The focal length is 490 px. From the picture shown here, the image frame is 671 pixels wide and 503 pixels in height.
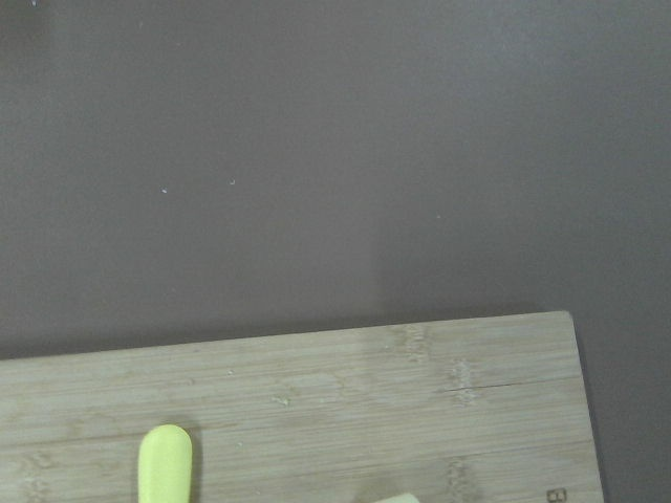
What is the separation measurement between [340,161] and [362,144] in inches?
0.66

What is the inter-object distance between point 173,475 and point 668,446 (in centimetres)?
25.3

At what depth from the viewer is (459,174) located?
27.8 cm

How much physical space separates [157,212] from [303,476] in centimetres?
15.1

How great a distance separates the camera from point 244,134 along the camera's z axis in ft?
0.89

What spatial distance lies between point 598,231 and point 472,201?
0.246 ft

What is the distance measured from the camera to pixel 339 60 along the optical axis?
284 millimetres

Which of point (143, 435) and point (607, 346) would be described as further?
point (607, 346)

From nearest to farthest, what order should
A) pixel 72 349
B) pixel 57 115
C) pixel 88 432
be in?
pixel 88 432
pixel 72 349
pixel 57 115

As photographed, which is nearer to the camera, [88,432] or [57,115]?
[88,432]

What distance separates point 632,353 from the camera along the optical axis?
26.7cm

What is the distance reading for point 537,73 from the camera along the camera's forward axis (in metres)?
0.29

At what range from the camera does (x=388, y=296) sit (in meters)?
0.26

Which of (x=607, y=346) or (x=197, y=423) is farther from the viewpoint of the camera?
(x=607, y=346)

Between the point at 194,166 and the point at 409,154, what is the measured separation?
0.12 meters

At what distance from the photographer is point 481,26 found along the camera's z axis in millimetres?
297

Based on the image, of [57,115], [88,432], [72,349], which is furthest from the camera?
[57,115]

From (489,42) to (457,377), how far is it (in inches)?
7.88

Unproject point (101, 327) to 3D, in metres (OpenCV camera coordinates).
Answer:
(-0.117, 0.037, 0.244)

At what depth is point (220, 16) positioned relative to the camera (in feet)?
0.93

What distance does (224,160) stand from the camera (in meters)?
0.27

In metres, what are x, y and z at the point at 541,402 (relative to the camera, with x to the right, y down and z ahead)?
(0.102, 0.074, 0.242)

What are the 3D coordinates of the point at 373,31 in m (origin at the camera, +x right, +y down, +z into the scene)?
(0.022, -0.132, 0.290)
